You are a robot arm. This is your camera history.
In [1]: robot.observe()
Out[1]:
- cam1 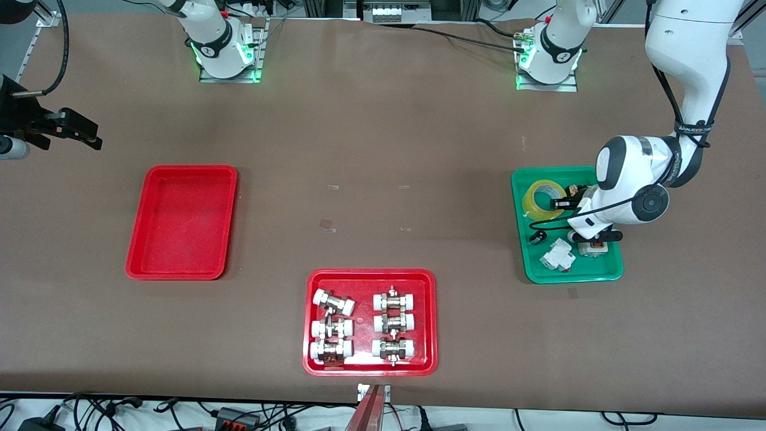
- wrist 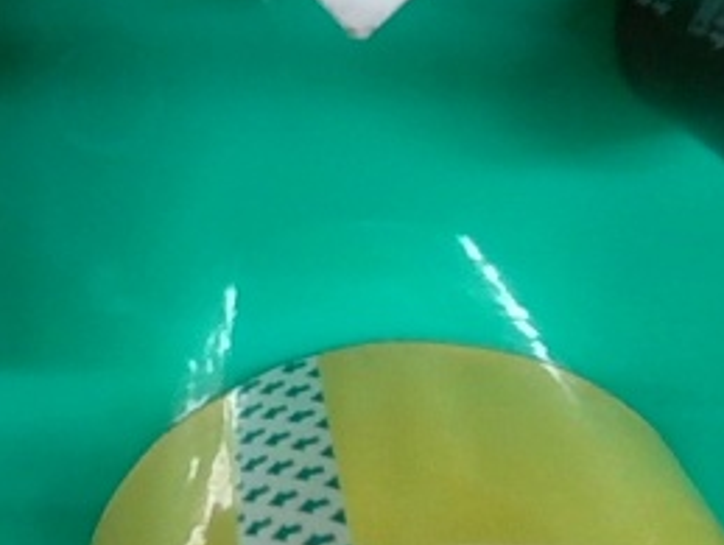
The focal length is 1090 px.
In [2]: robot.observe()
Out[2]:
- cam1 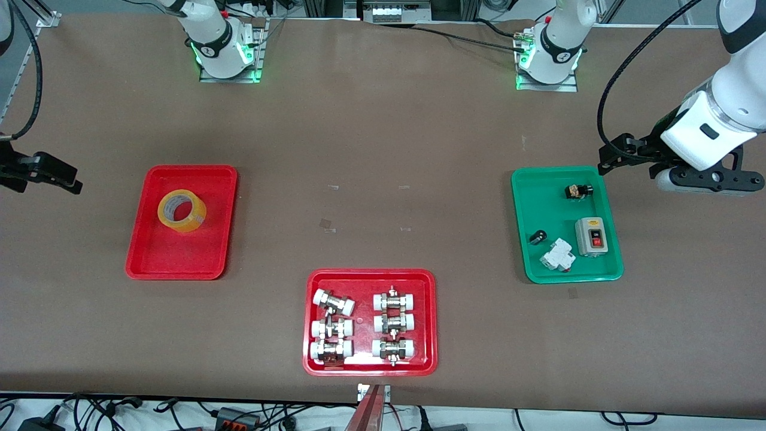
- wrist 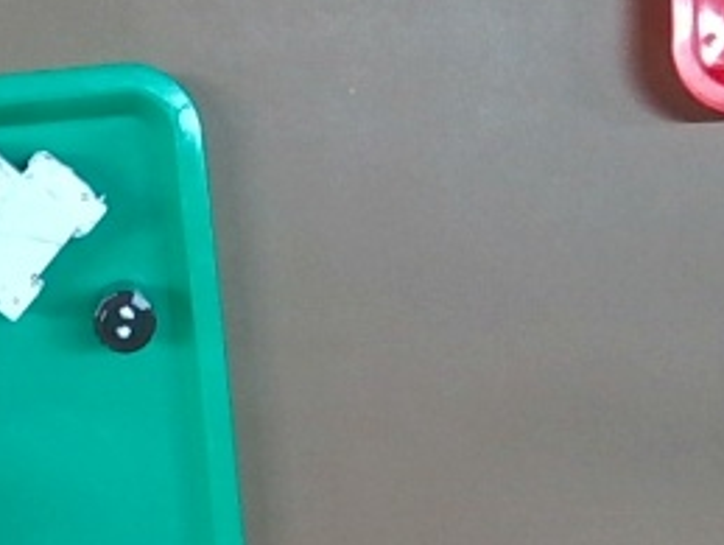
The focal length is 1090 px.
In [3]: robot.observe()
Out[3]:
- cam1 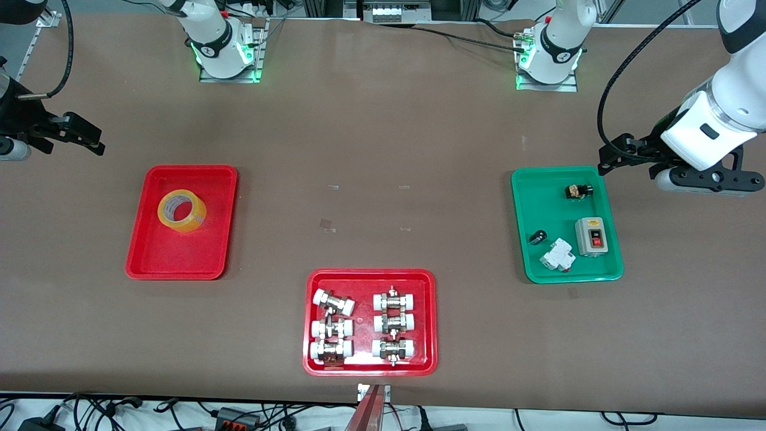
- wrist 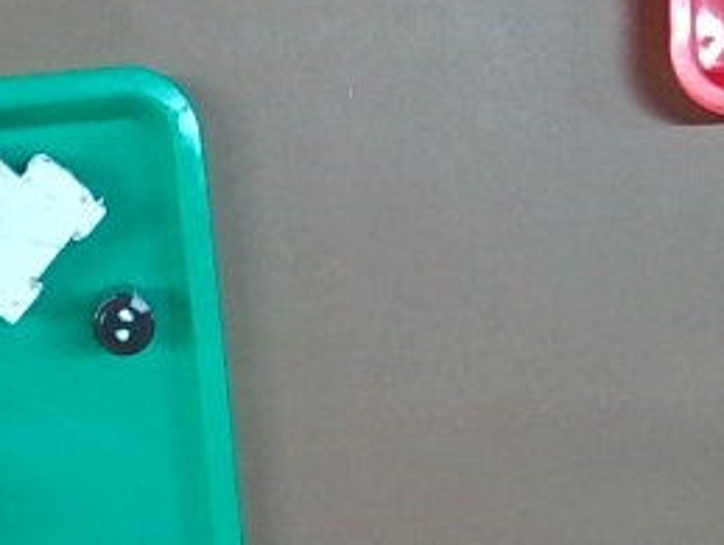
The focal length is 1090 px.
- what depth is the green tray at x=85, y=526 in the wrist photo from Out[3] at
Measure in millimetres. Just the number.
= 568
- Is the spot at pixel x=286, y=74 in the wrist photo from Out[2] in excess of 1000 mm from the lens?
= No.
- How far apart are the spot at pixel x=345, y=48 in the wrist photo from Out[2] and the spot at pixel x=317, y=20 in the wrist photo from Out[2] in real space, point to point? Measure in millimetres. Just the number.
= 21
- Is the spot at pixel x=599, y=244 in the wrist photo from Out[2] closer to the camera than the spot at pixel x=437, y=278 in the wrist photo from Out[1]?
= No.
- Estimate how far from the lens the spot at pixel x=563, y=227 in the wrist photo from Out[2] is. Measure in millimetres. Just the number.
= 616
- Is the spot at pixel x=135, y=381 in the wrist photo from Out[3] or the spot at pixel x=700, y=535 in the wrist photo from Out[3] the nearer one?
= spot at pixel x=135, y=381 in the wrist photo from Out[3]
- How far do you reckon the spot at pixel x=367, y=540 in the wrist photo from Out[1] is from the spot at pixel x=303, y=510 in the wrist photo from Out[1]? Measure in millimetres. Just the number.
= 11
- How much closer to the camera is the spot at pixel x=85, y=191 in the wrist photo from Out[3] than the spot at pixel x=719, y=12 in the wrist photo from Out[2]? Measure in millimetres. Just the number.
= 104
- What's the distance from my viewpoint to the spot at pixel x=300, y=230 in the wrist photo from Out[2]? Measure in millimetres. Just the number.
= 582
